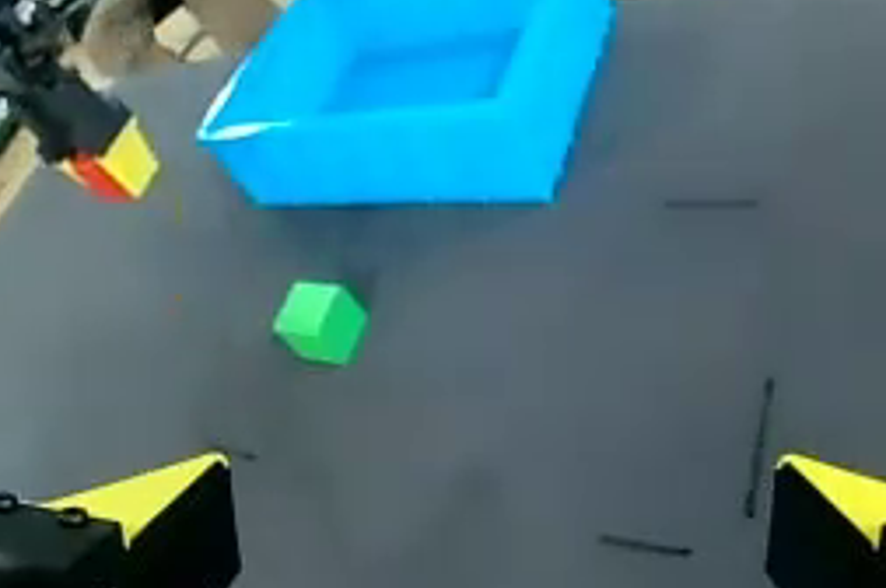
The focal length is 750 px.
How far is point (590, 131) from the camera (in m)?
0.41
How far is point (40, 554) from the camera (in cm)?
6.3
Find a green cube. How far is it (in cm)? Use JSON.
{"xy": [316, 316], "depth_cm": 35.4}
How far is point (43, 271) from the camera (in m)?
0.56
